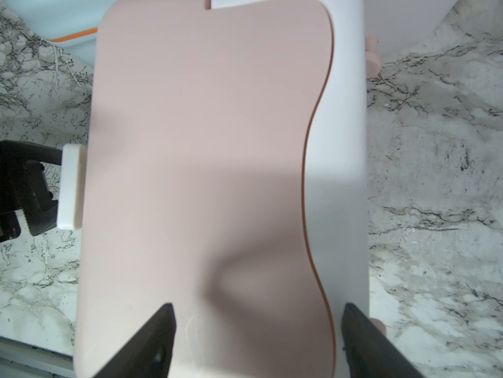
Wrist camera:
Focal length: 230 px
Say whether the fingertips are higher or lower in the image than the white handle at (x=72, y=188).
lower
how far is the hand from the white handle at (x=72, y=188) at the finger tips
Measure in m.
approx. 0.13 metres
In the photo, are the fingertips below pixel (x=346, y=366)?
no
